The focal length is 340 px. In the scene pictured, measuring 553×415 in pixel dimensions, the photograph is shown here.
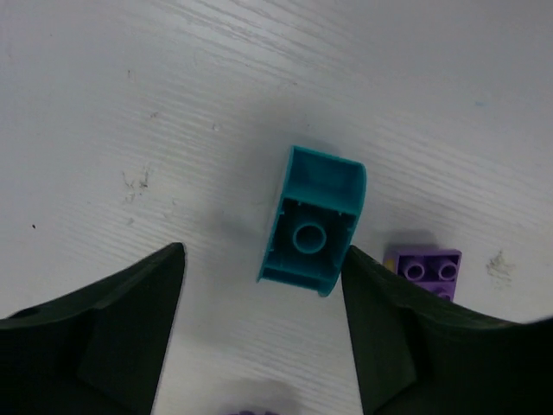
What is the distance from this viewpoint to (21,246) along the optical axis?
179mm

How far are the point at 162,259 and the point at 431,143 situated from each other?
0.133 m

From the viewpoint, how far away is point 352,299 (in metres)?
0.128

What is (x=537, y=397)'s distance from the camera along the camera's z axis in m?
0.043

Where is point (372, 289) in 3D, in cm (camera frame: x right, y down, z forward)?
(3.0, 2.3, 10.1)

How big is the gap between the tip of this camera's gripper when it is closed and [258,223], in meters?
0.027

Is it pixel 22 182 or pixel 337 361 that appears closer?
pixel 22 182

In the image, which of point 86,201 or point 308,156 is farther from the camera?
point 86,201

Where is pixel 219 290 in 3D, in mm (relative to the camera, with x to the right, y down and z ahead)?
(-30, 43, 187)

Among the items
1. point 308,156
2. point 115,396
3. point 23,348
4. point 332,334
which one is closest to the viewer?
point 23,348

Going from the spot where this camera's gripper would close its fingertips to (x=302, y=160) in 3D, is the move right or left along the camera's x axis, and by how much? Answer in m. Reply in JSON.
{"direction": "right", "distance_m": 0.018}

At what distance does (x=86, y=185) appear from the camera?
0.551ft

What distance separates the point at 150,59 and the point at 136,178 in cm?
5.6

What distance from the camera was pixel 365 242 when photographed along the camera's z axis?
178 millimetres

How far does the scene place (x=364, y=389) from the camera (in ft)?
0.366

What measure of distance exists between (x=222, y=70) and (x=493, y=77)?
12.3 centimetres

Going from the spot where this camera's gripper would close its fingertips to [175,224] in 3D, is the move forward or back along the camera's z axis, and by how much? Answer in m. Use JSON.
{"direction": "forward", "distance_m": 0.025}

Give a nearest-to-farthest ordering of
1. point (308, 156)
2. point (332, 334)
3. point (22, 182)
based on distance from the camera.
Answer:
1. point (308, 156)
2. point (22, 182)
3. point (332, 334)

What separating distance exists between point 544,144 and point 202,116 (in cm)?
16.5

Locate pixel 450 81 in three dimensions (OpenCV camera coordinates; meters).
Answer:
(0.081, -0.060, 0.152)

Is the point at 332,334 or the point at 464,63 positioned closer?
the point at 464,63

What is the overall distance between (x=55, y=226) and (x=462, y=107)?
0.211 metres

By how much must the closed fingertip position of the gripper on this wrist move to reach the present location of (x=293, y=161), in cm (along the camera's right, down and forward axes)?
(1.4, -3.8, -1.0)

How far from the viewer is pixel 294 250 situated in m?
0.140

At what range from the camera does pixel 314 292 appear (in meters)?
0.187

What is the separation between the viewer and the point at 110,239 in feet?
0.582

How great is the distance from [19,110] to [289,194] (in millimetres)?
135
